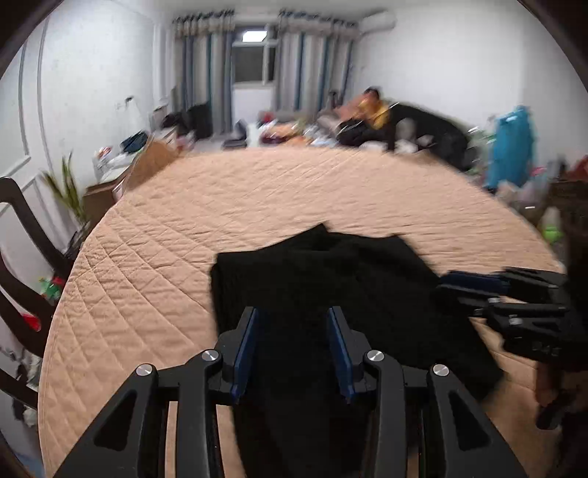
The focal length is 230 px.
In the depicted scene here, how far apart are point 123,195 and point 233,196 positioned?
24.1 centimetres

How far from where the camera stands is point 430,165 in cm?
56.3

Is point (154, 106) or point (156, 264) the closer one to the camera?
point (156, 264)

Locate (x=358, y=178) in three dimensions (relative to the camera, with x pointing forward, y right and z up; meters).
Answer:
(0.408, 0.132, 0.142)

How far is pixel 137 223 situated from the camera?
26.6cm

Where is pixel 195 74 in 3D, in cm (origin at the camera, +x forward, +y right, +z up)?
(275.4, -163.8, 307.9)

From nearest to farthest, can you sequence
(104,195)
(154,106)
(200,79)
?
(104,195) → (154,106) → (200,79)

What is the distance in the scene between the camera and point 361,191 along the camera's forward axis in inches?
14.48

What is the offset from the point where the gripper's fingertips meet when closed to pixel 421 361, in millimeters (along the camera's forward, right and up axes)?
(0, 96, -45)

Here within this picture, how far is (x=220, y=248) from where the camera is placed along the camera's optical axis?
23.9 cm

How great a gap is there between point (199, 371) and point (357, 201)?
1.077ft

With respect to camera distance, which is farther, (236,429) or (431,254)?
(431,254)

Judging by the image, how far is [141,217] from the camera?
0.277 meters

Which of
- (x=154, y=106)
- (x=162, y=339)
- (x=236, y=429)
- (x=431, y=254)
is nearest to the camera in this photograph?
(x=236, y=429)

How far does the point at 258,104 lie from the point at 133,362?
4.329m

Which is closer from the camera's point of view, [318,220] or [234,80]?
[318,220]

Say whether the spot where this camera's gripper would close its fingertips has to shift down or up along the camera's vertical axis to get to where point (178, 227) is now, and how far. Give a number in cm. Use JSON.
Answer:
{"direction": "up", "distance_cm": 6.6}

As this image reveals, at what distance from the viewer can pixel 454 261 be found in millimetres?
246

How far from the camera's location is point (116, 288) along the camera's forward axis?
0.183 meters

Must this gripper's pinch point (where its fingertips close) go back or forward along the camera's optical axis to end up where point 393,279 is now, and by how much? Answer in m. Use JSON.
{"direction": "forward", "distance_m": 0.057}

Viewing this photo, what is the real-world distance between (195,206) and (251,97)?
13.463ft

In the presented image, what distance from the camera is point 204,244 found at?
9.56 inches

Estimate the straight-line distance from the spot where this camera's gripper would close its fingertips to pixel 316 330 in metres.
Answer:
0.024

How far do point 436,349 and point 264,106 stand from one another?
4348mm

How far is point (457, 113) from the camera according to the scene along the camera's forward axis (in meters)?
1.597

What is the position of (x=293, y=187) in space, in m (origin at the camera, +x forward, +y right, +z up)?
(0.359, 0.005, 0.106)

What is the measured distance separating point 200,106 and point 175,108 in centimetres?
64.0
